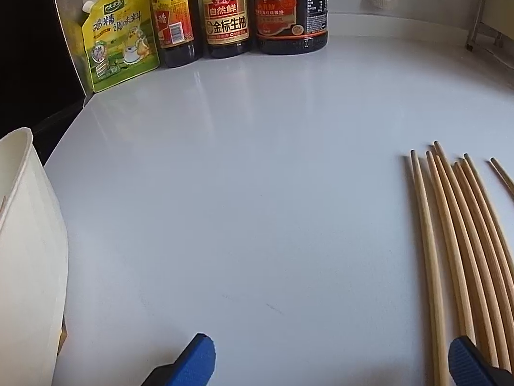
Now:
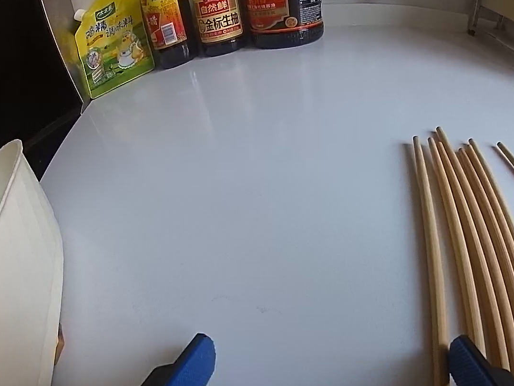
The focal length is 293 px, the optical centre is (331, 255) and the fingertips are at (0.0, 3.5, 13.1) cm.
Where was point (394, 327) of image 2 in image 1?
[393, 327]
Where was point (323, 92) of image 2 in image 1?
[326, 101]
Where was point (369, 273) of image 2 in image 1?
[372, 276]
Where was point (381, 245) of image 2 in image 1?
[382, 251]
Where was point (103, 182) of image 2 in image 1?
[106, 177]
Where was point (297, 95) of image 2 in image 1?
[302, 103]
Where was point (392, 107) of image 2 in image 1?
[392, 120]
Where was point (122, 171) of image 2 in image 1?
[126, 168]
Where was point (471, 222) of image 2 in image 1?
[465, 231]
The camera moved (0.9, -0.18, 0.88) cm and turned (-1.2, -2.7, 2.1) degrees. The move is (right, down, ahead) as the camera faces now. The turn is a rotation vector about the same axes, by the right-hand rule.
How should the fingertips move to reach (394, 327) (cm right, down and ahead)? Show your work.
In image 1: (393, 327)
Lens distortion: small
Without the rotation = (393, 327) rotated by (1.2, 2.7, -2.1) degrees = (410, 319)
Disparity in x = 410 - 394 = 16 px
Pixels from centre = 410 - 331 = 79 px
Depth = (focal length · move right - pixels from centre · move ahead) / disparity = (293 · 0.9 - 79 · 0.88) / 16 = (263.7 - 69.52) / 16 = 194.18 / 16 = 12.1 cm
Right of the camera ≈ 2.7 cm
Down from the camera ≈ 3.1 cm
Offset = (right, down, depth) - fingertips = (2.7, 3.1, 12.1) - (0.0, 3.5, 13.1) = (2.7, -0.4, -1.0) cm
If I closed now, would that point be between the fingertips? maybe
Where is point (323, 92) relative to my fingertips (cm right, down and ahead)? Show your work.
In image 1: (326, 101)
Lens distortion: large, but it mostly cancels out here
Without the rotation = (326, 101) rotated by (1.2, 2.7, -2.1) degrees = (334, 93)
Disparity in x = 334 - 323 = 11 px
Pixels from centre = 334 - 331 = 3 px
Depth = (focal length · move right - pixels from centre · move ahead) / disparity = (293 · 0.9 - 3 · 0.88) / 11 = (263.7 - 2.64) / 11 = 261.06 / 11 = 23.7 cm
Right of the camera ≈ -0.8 cm
Down from the camera ≈ -14.8 cm
Offset = (right, down, depth) - fingertips = (-0.8, -14.8, 23.7) - (0.0, 3.5, 13.1) = (-0.8, -18.3, 10.6) cm
If I closed now, would that point be between the fingertips? no
